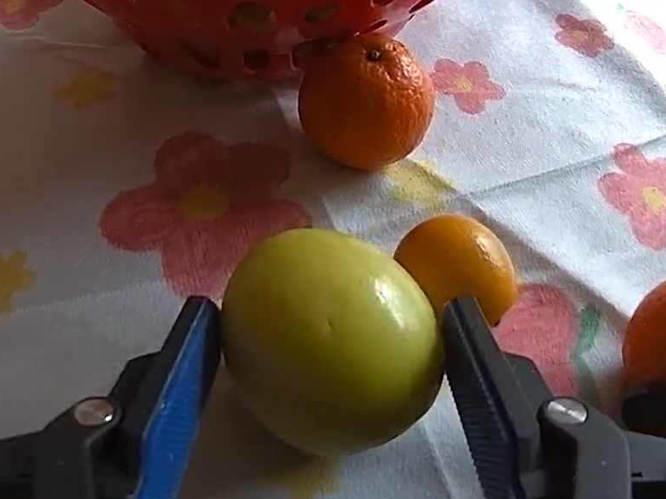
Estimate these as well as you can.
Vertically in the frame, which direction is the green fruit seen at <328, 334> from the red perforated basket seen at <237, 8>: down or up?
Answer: down
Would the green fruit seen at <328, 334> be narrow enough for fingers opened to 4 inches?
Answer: yep
